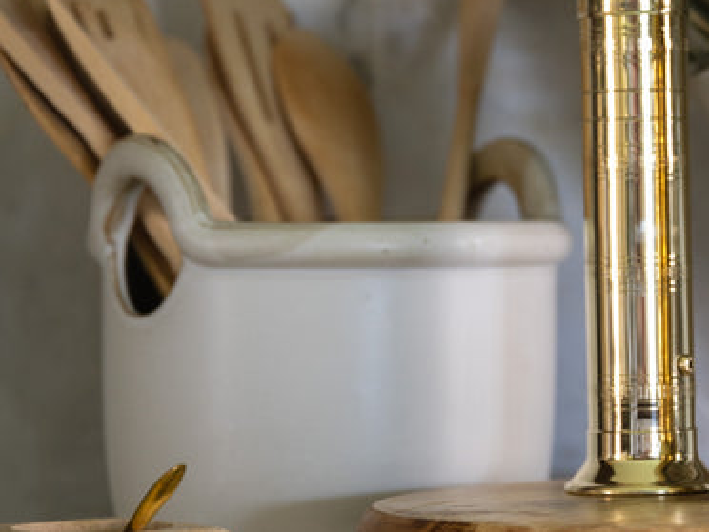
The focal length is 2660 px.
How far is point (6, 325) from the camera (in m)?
1.243
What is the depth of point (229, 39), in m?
1.189
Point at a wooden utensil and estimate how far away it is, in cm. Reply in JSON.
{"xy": [477, 37], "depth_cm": 120.1}
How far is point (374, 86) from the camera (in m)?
1.245
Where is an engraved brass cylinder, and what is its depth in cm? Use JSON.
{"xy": [637, 218], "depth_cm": 96.1}
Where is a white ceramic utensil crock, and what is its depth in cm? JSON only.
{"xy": [321, 359], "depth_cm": 102.5}
